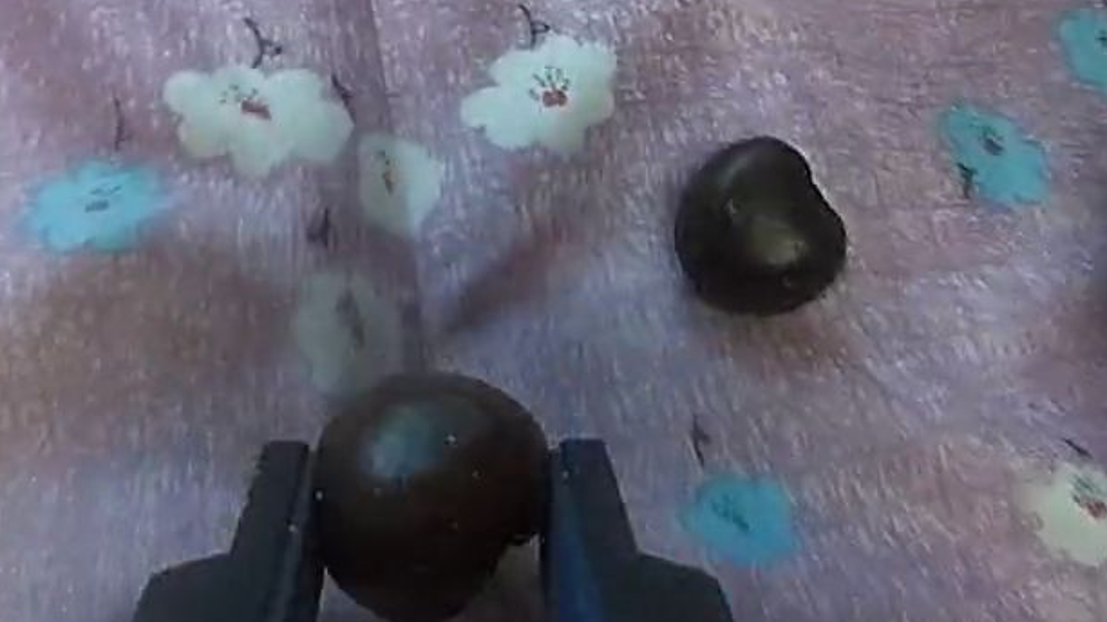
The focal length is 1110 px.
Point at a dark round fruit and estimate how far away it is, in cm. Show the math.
Position in the image: (427, 471)
Edges: (340, 411), (498, 560)
Span in the image = √((498 - 340)² + (560 - 411)²) = 217 px
Physical span ≈ 2.3 cm
Depth = focal length · physical span / span in the image = 1110 · 2.3 / 217 = 11.8 cm
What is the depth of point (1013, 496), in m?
0.153
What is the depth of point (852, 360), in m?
0.161
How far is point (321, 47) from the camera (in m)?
0.175
